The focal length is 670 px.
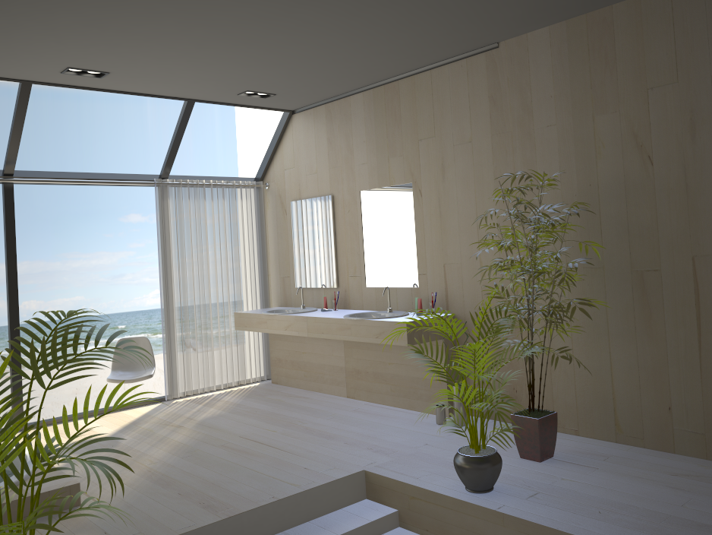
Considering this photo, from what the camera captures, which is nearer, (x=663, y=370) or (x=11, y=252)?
(x=663, y=370)

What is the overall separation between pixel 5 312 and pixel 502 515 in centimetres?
1420

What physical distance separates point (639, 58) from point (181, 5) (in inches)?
108

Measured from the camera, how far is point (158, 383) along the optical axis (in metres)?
16.4

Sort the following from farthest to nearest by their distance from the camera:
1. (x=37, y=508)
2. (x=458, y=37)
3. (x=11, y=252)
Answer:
(x=11, y=252), (x=458, y=37), (x=37, y=508)

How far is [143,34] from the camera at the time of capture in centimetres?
417

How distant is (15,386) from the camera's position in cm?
560

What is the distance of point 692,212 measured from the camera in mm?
3859

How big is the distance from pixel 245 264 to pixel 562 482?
4094mm

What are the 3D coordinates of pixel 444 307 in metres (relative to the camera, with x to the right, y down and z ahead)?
(0.70, 0.31, 5.34)

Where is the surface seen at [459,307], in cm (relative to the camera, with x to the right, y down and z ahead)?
(80, 31, 523)

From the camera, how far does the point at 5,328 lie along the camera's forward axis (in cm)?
1481

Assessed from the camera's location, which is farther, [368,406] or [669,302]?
[368,406]

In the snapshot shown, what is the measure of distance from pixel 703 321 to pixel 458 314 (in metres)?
1.82

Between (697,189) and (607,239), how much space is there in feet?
2.05

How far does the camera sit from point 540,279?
4.66m

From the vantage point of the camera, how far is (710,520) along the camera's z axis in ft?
10.2

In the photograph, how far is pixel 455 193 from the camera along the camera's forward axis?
5.18 m

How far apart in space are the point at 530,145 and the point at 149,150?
13.3 meters

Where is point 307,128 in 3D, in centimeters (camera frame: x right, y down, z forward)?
(-48, -137, 654)

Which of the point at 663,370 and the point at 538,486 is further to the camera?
the point at 663,370

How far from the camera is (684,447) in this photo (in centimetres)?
401

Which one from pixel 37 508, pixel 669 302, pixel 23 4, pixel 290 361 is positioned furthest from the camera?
pixel 290 361
